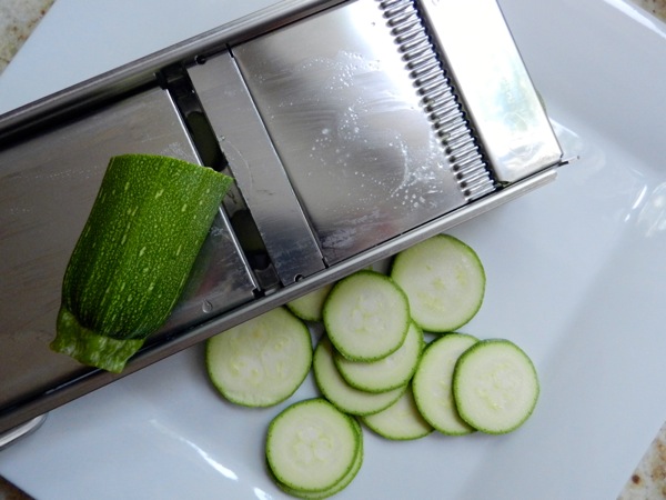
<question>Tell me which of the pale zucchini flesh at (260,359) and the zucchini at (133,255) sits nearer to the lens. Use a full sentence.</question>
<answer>Of the zucchini at (133,255) and the pale zucchini flesh at (260,359), the one nearer the lens is the zucchini.</answer>
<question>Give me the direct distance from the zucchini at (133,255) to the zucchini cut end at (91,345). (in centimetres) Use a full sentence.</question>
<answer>The direct distance between the zucchini at (133,255) and the zucchini cut end at (91,345) works out to 4.3 cm.</answer>
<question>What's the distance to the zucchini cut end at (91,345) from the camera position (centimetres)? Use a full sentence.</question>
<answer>Seen from the camera, the zucchini cut end at (91,345) lies at a depth of 45.1 cm.</answer>
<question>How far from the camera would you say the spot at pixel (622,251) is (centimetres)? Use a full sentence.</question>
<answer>Looking through the camera, the spot at pixel (622,251) is about 58.0 cm away.</answer>
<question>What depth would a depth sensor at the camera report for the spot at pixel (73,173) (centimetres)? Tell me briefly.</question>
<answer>The spot at pixel (73,173) sits 48.1 cm from the camera.</answer>
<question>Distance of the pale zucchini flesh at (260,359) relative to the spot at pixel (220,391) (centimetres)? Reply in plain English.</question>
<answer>Straight-line distance, the spot at pixel (220,391) to the pale zucchini flesh at (260,359): 2.7 cm.</answer>
